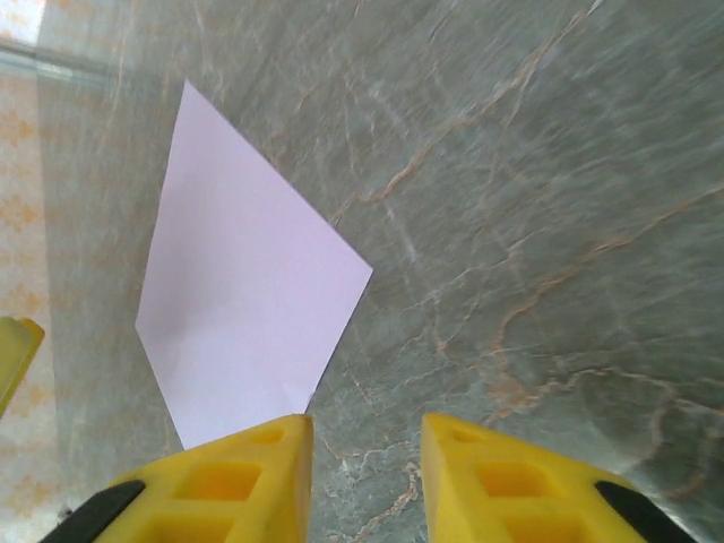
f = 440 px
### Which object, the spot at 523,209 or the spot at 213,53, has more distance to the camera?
spot at 213,53

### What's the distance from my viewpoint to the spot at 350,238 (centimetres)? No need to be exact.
16

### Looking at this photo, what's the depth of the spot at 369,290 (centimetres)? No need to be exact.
15

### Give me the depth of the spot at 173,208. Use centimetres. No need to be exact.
28

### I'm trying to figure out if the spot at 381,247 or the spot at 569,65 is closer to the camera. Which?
spot at 569,65

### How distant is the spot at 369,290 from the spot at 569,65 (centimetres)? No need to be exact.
9

